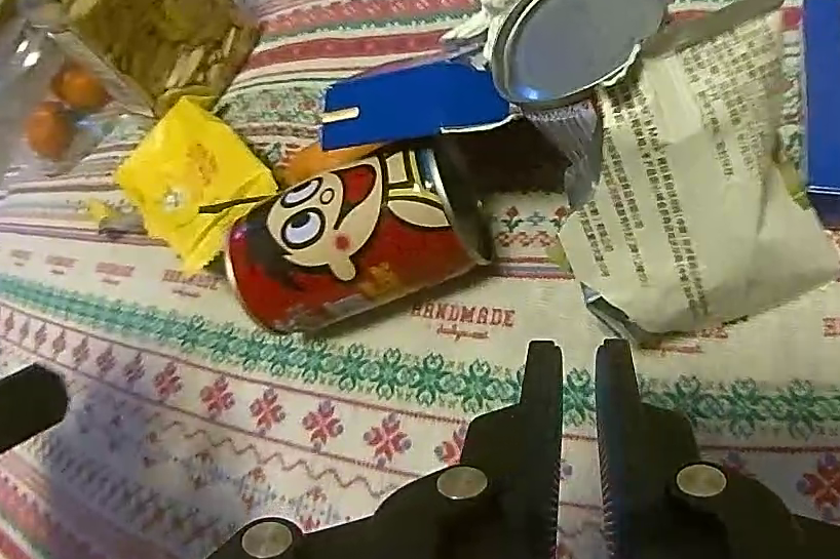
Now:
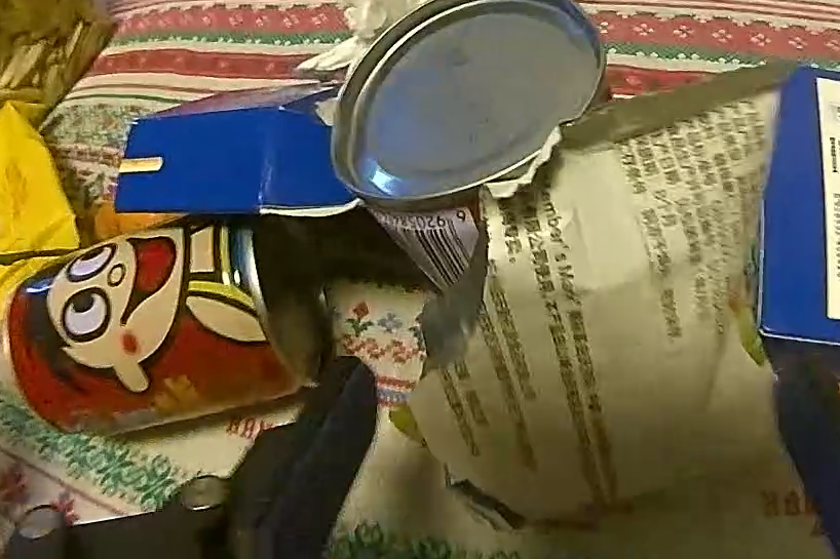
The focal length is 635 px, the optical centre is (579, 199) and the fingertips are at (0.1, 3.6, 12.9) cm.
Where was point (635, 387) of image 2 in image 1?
[707, 213]
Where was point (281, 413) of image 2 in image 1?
[455, 294]
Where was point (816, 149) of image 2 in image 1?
out of view
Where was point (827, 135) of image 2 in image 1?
out of view
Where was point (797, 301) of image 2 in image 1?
[833, 165]
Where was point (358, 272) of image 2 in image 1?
[506, 187]
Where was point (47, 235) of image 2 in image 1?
[246, 188]
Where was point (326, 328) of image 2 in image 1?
[486, 229]
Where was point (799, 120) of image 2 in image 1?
[827, 35]
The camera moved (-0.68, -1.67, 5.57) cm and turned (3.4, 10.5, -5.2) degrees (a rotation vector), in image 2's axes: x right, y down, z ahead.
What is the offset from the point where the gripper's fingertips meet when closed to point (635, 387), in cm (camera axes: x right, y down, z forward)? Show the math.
Same point in image 1: (707, 213)
Lens distortion: small
Without the rotation = (707, 213) rotated by (-3.4, -10.5, 5.2) degrees = (586, 256)
Shift in y = 256 - 387 = -131 px
Pixels from centre = 256 - 199 = 57 px
Depth = (focal length * move down - pixels from centre * move ahead) / shift = (635 * (-1.67) - 57 * 5.57) / (-131) = (-1060.45 - 317.49) / (-131) = -1377.94 / (-131) = 10.5 cm
Right of the camera = (x - centre x) * depth / focal length = (635 - 579) * 10.5 / 635 = 0.9 cm
Down from the camera = (y - centre y) * depth / focal length = (387 - 199) * 10.5 / 635 = 3.1 cm
Offset = (right, down, depth) - fingertips = (0.9, 3.1, 10.5) - (0.1, 3.6, 12.9) = (0.8, -0.5, -2.4) cm
Is that point where the fingertips would close? maybe
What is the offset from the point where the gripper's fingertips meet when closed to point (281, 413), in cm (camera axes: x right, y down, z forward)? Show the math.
Same point in image 1: (455, 294)
Lens distortion: too large to triangulate
Depth ≈ 14.7 cm
Right of the camera ≈ -7.8 cm
Down from the camera ≈ 5.6 cm
Offset = (right, down, depth) - fingertips = (-7.8, 5.6, 14.7) - (0.1, 3.6, 12.9) = (-7.9, 2.0, 1.8) cm
Is that point where the fingertips would close? no
